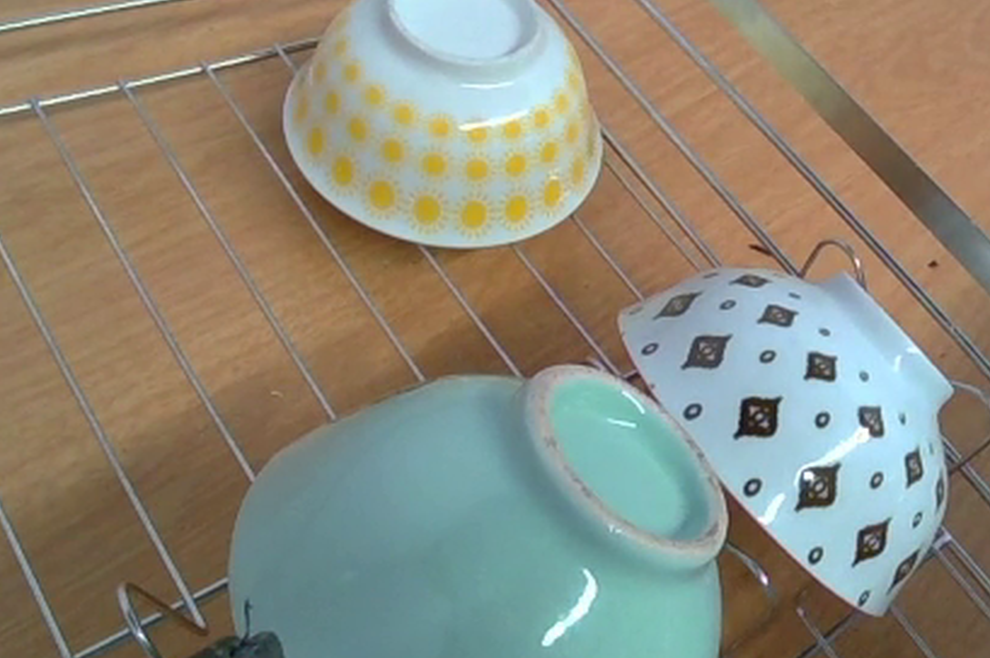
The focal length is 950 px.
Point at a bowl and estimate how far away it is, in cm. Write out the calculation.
Pixel: (439, 122)
Endpoints: (343, 12), (555, 224)
Size in pixels = sqrt((555 - 343)^2 + (224 - 12)^2) = 300 px
Actual size: about 10.5 cm
Depth = focal length * actual size / size in pixels = 950 * 10.5 / 300 = 33.2 cm
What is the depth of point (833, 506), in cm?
23.4
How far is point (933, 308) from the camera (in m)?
0.319
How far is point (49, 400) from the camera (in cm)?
29.5
